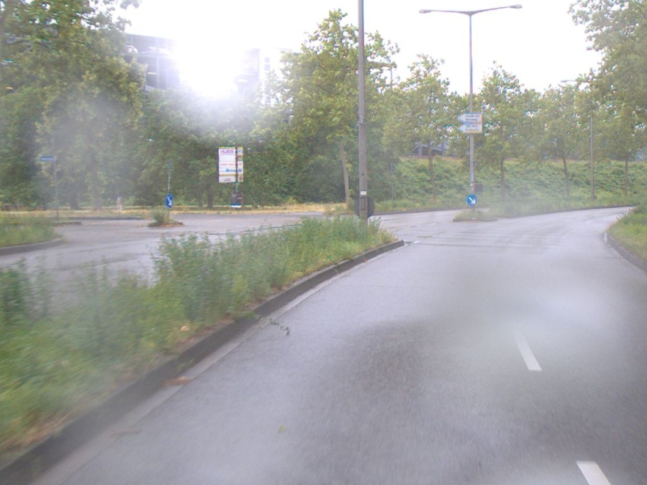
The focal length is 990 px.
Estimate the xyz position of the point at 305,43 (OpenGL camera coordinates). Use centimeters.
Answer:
(-105, 1106, -5720)

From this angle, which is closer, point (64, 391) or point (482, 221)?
point (64, 391)

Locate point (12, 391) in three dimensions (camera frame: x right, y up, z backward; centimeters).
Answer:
(-165, -75, -549)

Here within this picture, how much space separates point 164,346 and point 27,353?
99 cm

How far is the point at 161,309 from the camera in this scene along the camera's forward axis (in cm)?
975

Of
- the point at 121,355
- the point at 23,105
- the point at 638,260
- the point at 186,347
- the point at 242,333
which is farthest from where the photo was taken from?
the point at 23,105

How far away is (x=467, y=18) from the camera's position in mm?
48558

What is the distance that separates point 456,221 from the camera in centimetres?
4871

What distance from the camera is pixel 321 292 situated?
15.1m

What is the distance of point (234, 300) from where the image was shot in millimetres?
10820

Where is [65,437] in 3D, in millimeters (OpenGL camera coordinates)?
(-1457, -1049, -5821)

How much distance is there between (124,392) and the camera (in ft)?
23.1

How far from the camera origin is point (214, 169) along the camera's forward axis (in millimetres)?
63871

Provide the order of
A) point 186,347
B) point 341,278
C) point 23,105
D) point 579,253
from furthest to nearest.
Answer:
point 23,105
point 579,253
point 341,278
point 186,347

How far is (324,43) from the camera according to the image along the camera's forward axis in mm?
57254

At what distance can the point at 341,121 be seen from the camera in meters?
53.6

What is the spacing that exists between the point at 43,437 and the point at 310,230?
43.4 ft

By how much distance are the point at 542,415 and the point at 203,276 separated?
4510 mm

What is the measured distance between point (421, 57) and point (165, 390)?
68511mm

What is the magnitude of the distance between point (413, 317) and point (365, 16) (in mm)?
16260

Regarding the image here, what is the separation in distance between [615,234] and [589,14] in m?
9.26

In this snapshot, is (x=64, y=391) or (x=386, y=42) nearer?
(x=64, y=391)
